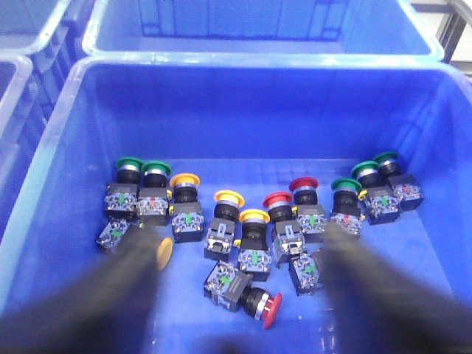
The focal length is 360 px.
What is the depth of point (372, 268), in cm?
8.8
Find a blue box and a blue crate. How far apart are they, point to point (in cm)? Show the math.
Blue box: at (253, 129), depth ≈ 46.9 cm
Blue crate: at (202, 32), depth ≈ 71.9 cm
Gap across the image ≈ 23.1 cm
Depth gap = 71.9 - 46.9 = 25.0 cm
Distance = sqrt(gap across the image^2 + depth gap^2) = sqrt(23.1^2 + 25.0^2) = 34.0 cm
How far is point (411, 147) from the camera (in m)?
0.485
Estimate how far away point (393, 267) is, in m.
0.091
